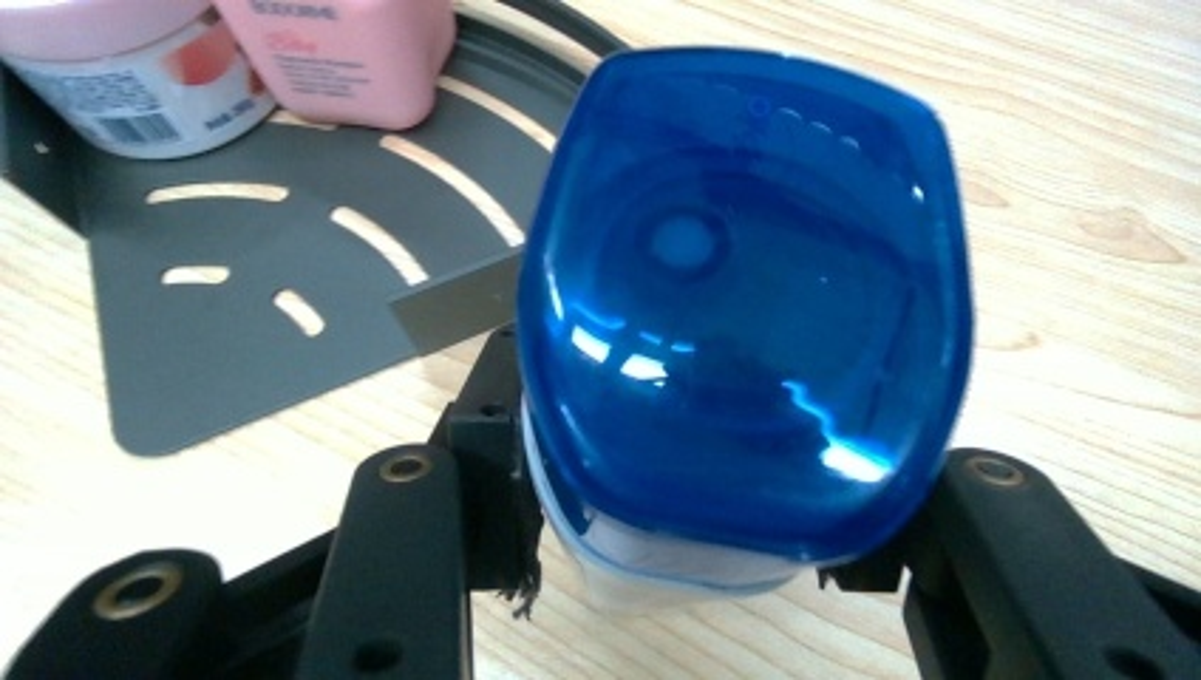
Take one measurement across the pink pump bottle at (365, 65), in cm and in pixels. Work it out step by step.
True size ≈ 7.0 cm
Opposite edges: (253, 65), (443, 65)
Apparent size = 443 - 253 = 190 px
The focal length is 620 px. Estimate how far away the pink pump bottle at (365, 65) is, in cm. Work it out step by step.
Depth = focal length · true size / apparent size = 620 · 7.0 / 190 = 22.8 cm
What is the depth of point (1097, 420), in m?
0.213
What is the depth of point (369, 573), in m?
0.056
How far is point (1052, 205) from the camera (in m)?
0.253
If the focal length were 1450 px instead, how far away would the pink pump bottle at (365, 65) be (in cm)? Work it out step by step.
Depth = focal length · true size / apparent size = 1450 · 7.0 / 190 = 53.4 cm
